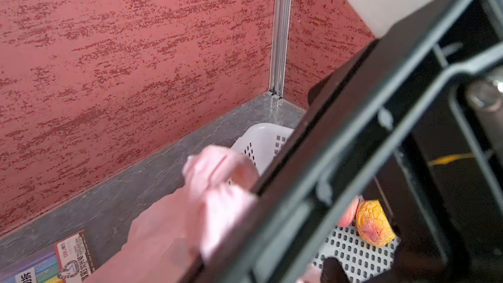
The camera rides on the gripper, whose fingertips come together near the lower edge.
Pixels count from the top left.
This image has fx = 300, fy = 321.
The distance from the fingertips to the white basket near column 358, row 255 is 42.8cm.
